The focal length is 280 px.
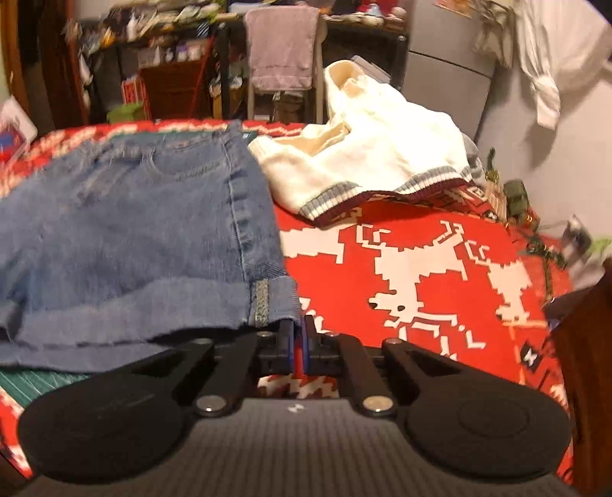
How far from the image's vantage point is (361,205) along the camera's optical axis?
11.36 inches

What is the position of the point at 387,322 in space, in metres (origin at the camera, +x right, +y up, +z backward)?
(0.066, -0.050, -0.191)

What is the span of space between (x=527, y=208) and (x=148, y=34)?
2.29 metres

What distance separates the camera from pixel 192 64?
139.0 centimetres

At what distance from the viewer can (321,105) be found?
3.650 ft

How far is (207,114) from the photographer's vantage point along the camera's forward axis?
1.65 m

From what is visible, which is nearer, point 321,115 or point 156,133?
point 156,133

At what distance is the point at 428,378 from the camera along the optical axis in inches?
2.51

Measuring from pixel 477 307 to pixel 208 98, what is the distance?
185.5 centimetres

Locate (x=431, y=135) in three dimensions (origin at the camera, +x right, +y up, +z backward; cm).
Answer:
(16.0, 13.6, -28.6)

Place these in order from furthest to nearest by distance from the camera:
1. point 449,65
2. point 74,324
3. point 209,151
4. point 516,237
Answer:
point 449,65 → point 516,237 → point 209,151 → point 74,324

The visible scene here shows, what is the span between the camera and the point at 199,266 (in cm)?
20.1

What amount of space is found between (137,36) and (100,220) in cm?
194.0

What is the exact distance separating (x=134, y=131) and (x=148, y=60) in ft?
5.12

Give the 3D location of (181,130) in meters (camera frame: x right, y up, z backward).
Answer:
(-0.201, 0.216, -0.445)

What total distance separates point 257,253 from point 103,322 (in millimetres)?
125

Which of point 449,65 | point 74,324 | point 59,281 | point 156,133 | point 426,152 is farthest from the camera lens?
point 449,65

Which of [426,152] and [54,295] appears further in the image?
[426,152]

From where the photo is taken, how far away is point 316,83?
3.409 ft

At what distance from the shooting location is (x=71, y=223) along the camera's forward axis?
0.23m

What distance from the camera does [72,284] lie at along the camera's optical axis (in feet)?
0.61

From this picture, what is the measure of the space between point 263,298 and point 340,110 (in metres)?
0.25
